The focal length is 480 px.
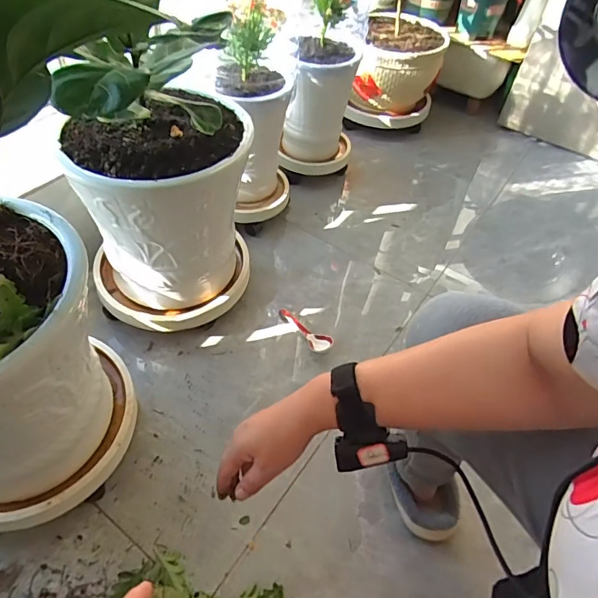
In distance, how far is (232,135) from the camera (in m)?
0.810

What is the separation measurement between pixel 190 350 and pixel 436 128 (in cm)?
113.2

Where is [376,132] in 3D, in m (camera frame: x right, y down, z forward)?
(0.251, -0.546, 1.540)

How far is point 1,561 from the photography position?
73.3cm

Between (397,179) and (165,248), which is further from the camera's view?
(397,179)

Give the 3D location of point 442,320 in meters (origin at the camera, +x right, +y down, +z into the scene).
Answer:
(0.148, 0.022, 0.503)

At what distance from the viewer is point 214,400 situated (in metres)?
0.942

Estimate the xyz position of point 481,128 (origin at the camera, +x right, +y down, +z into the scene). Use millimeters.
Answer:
(620, -583, 1628)

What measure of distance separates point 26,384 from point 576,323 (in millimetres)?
549

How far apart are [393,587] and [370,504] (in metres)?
0.121

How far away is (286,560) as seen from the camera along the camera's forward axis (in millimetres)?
787

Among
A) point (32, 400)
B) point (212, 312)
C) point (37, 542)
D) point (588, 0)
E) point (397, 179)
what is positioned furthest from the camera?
point (397, 179)

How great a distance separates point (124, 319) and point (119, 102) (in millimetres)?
492

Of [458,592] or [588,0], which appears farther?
[588,0]

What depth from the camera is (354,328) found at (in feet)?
3.542

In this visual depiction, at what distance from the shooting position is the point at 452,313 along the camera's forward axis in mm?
500

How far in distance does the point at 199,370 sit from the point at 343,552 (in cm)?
42.0

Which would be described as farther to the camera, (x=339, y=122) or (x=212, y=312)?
(x=339, y=122)

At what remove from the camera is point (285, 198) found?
1.245 metres

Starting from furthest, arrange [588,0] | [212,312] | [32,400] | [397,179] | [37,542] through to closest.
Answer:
[397,179] > [588,0] > [212,312] > [37,542] > [32,400]

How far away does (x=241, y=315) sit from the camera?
1.068 metres

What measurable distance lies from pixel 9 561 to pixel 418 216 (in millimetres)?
1165

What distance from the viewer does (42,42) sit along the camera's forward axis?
381 millimetres
